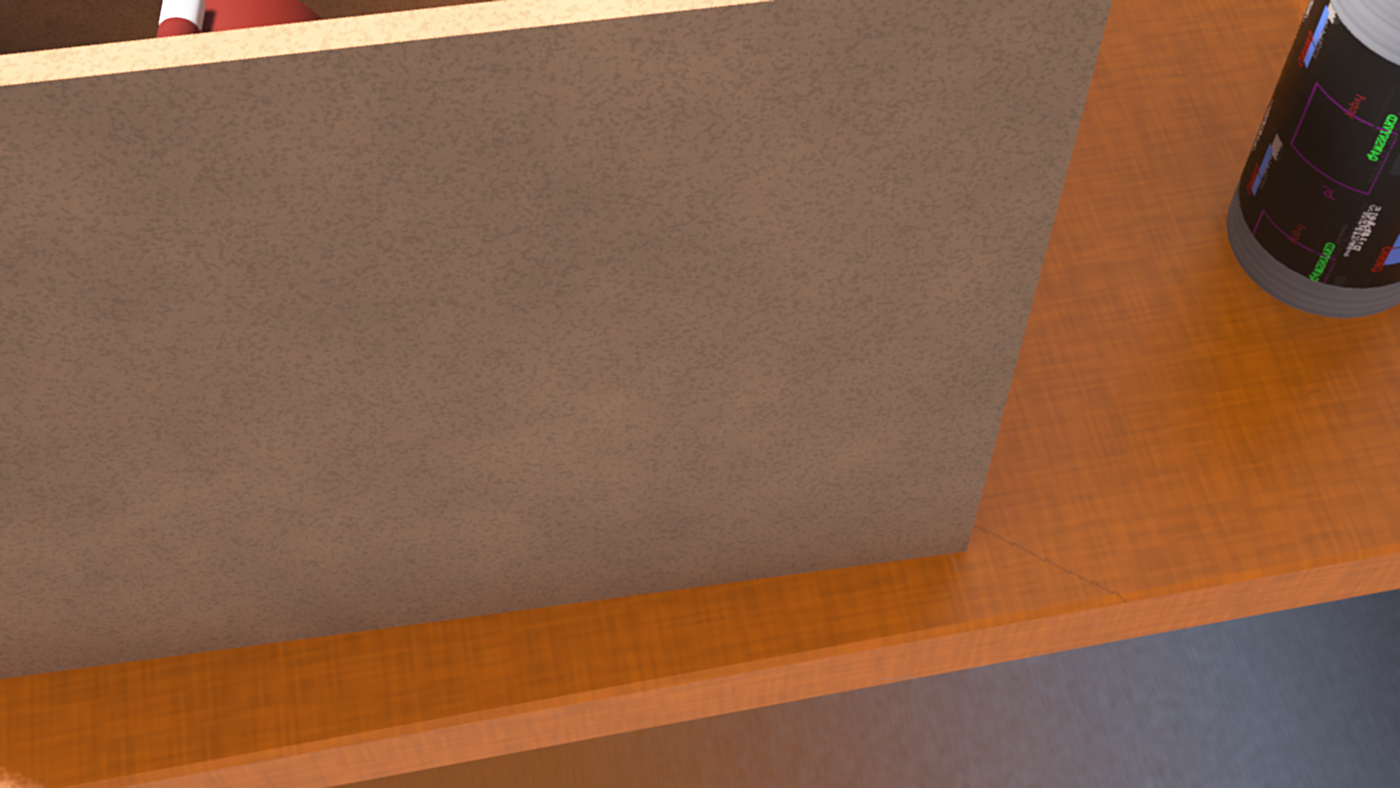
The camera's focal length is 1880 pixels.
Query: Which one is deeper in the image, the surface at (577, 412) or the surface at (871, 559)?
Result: surface at (871, 559)
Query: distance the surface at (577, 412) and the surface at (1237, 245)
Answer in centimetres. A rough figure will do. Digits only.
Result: 23
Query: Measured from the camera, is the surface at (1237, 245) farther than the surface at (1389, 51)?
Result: yes
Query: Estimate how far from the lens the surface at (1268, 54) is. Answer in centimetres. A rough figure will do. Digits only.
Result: 59
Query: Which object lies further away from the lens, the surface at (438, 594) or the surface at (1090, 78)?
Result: surface at (438, 594)
